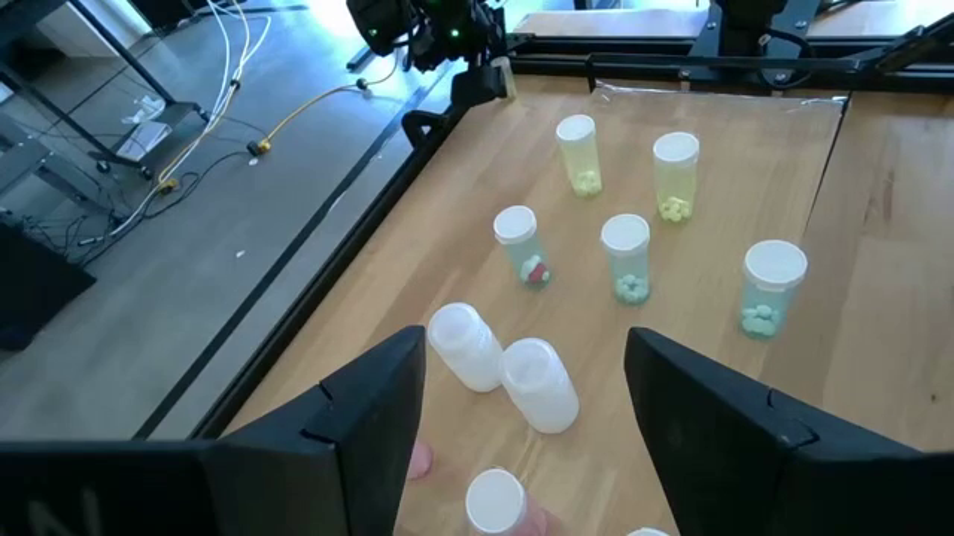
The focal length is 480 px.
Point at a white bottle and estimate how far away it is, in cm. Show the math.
Location: (462, 340)
Endpoints: (447, 363), (490, 330)
Size in pixels = sqrt((490 - 447)^2 + (363 - 330)^2) = 54 px
True size: about 3.1 cm
Distance from the camera = focal length * true size / size in pixels = 480 * 3.1 / 54 = 27.6 cm
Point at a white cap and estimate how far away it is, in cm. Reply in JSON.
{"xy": [777, 261], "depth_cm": 23.3}
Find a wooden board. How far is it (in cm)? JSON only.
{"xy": [433, 262], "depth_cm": 58.6}
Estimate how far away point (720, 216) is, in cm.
32.8
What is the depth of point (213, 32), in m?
4.05
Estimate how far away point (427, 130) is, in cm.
74.9
